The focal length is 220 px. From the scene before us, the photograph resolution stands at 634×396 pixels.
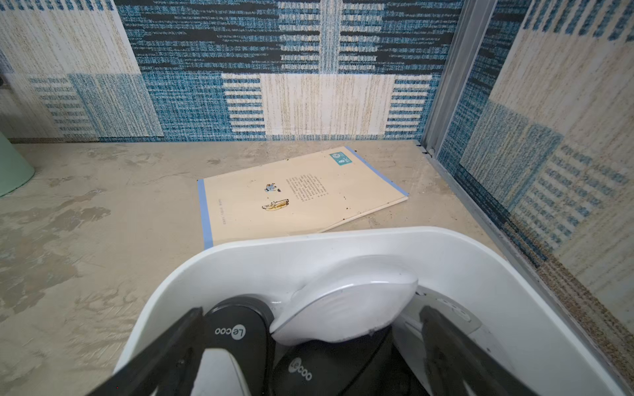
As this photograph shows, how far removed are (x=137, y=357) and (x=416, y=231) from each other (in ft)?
0.599

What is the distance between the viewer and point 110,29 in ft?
1.202

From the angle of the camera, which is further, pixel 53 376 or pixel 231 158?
pixel 231 158

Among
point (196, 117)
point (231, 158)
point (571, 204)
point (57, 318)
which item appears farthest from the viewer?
point (196, 117)

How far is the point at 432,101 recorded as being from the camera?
1.493 feet

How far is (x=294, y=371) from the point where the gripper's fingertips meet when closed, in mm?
65

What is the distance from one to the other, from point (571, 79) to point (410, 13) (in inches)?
9.51

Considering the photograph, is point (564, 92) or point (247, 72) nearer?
point (564, 92)

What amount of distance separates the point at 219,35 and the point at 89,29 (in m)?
0.208

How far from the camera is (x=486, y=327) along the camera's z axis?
0.166 m

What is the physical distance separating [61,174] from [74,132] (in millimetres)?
167

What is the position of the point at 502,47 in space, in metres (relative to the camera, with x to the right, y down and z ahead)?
(0.280, -0.205, 0.327)

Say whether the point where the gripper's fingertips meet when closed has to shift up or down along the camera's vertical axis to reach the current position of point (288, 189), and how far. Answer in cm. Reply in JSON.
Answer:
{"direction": "up", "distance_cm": 5.9}

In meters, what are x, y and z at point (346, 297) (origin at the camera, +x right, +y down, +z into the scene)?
(0.021, 0.059, 0.140)

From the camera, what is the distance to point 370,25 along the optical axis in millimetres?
380

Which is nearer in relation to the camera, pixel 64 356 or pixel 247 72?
pixel 64 356

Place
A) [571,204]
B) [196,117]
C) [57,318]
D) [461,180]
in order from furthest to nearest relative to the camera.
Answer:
[196,117] → [461,180] → [571,204] → [57,318]

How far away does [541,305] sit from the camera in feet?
0.457

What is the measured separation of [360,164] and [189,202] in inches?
10.66

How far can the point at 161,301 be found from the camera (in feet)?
0.462

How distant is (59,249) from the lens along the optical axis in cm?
24.6

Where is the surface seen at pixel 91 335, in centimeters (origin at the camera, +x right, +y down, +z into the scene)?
(-18.2, 10.7, 18.3)

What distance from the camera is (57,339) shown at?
180 mm

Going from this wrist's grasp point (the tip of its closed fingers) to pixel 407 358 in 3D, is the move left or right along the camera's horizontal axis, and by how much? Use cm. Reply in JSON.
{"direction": "right", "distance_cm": 6.3}

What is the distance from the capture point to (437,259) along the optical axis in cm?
19.1

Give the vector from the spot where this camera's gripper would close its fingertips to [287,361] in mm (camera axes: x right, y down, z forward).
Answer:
(-17, 50, 50)

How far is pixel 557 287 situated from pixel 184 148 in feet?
1.892
